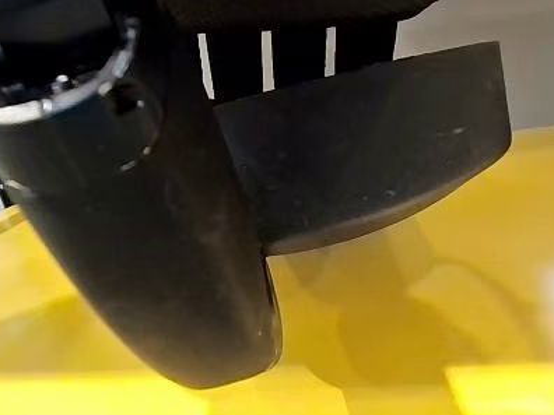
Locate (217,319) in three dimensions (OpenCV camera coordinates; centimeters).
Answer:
(-1.0, 1.9, 7.3)

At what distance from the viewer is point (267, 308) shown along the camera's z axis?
0.266 feet

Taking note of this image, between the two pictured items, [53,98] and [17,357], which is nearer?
[53,98]

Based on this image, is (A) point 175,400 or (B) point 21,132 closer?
(B) point 21,132

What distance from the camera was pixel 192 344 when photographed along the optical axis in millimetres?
75

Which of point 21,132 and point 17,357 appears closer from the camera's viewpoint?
point 21,132

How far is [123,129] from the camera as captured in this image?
0.05 meters

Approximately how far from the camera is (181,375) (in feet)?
0.27

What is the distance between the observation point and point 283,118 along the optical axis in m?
0.08

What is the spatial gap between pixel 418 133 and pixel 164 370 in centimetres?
6.7

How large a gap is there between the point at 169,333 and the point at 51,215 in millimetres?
28

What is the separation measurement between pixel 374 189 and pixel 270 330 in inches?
1.34

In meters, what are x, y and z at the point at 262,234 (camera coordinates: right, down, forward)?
(-0.003, 0.005, 0.079)

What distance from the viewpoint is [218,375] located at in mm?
84

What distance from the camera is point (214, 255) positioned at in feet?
0.22

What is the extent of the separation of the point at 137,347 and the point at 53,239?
1.03 inches

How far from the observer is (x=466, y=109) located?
8.6 centimetres

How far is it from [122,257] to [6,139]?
2.2 centimetres

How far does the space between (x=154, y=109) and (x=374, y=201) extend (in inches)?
1.82

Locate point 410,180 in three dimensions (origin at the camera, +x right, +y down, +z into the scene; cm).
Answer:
(2.5, -0.5, 8.2)

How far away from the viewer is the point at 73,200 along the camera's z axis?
54 mm
